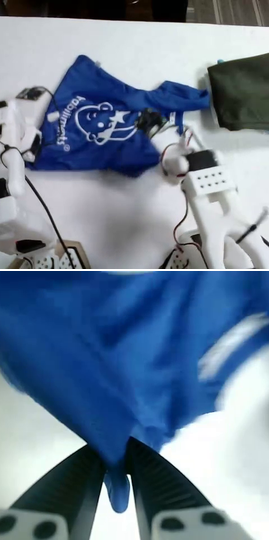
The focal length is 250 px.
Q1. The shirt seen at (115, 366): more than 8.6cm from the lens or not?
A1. Yes

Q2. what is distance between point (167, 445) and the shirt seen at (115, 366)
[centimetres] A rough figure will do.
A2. 7cm

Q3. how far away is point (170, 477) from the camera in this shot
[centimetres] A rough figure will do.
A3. 10cm

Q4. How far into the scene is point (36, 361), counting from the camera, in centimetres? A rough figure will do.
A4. 13cm

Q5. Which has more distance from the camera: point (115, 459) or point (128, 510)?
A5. Point (128, 510)

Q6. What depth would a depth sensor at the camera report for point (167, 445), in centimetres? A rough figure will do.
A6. 18cm

